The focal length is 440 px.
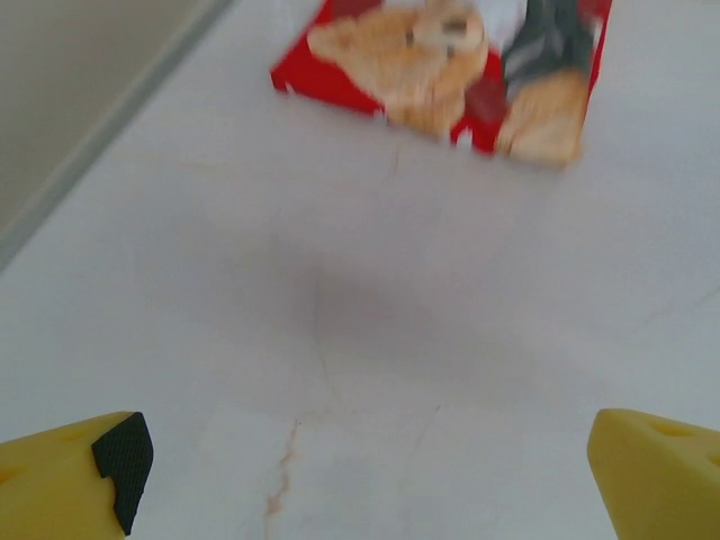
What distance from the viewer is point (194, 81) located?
12.72 inches

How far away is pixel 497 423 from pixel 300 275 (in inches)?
5.27

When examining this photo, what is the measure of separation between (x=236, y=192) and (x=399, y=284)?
0.119m

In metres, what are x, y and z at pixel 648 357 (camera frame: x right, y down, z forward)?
(0.160, 0.049, 0.243)

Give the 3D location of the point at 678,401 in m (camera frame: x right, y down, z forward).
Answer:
(0.170, 0.070, 0.233)

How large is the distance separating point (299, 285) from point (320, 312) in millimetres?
20

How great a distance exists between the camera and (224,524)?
0.202m

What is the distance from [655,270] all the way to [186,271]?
28.1cm

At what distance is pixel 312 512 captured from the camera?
20.6 centimetres

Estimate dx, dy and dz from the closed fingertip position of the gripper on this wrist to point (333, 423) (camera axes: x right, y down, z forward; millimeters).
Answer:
(-15, 43, 130)

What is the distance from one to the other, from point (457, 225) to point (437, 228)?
0.043ft

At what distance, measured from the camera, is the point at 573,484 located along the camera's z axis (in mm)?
214

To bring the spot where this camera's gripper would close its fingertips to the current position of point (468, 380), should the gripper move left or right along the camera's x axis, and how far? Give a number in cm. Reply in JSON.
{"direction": "right", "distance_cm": 5.6}

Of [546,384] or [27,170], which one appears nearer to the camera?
[546,384]

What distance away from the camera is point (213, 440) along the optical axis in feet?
0.716

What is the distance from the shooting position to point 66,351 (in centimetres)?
23.5

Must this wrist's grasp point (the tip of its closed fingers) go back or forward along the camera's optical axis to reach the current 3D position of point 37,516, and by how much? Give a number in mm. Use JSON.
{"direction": "back", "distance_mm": 29}

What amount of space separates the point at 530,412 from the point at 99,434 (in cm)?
20.6

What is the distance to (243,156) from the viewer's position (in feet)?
0.965

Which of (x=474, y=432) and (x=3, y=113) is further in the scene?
(x=3, y=113)

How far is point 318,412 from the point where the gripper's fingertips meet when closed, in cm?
13.9

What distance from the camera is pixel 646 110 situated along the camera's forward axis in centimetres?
32.5

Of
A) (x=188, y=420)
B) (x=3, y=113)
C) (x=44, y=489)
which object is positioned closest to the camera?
(x=44, y=489)

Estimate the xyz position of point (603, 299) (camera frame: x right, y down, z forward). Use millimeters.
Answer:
(142, 18, 257)

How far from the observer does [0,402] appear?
0.222 metres

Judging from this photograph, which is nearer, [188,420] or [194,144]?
[188,420]

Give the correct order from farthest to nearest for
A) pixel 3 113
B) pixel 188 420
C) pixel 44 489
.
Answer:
pixel 3 113 > pixel 188 420 > pixel 44 489
